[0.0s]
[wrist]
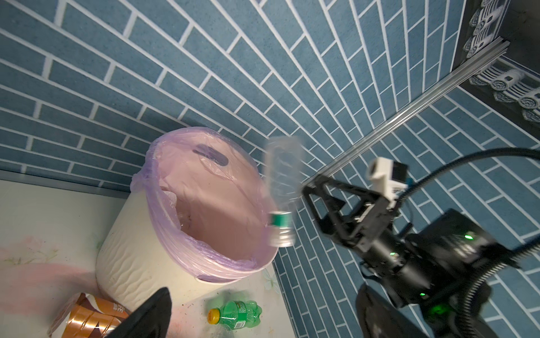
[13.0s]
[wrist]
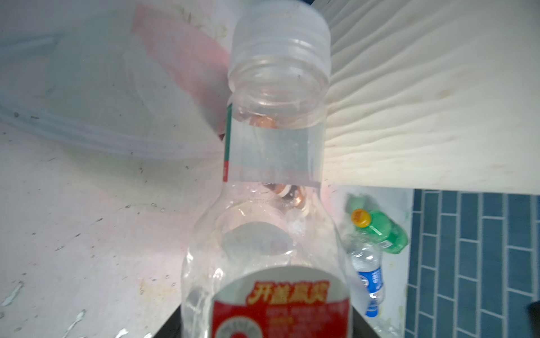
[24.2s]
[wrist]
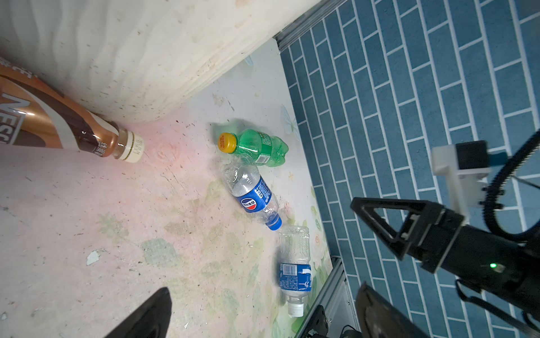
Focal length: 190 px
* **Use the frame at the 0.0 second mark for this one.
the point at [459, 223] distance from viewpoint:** 8.3 in.
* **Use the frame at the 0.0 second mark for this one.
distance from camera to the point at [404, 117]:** 25.8 in.
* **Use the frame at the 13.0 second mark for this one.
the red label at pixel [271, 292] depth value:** 2.3 in.
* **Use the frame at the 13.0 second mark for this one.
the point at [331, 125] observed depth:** 7.1 in.
